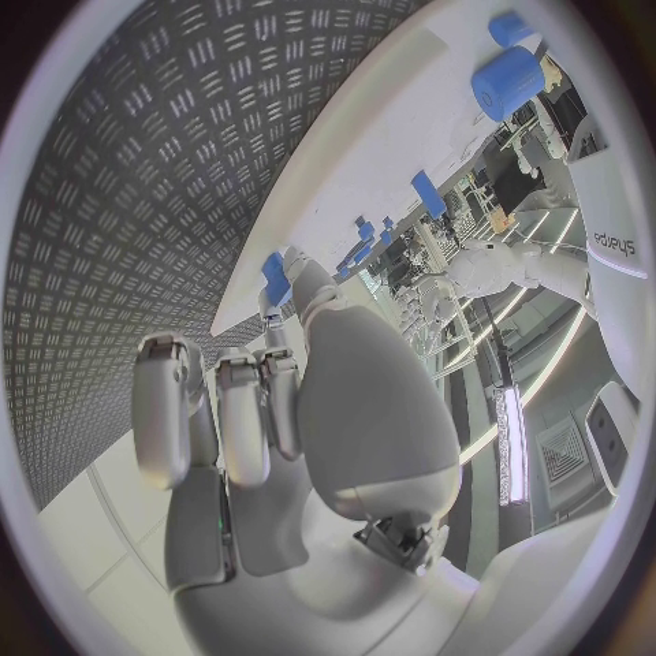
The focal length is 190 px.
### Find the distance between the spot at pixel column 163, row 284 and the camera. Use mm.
approximately 75 millimetres

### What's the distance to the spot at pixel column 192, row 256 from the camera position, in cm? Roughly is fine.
approximately 8 centimetres

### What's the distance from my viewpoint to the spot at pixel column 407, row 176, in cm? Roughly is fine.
approximately 13 centimetres

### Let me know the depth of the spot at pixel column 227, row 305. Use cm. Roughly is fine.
approximately 14 centimetres

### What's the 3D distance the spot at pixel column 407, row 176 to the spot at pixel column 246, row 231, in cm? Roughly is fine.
approximately 14 centimetres

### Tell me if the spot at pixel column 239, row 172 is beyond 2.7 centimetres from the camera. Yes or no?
yes

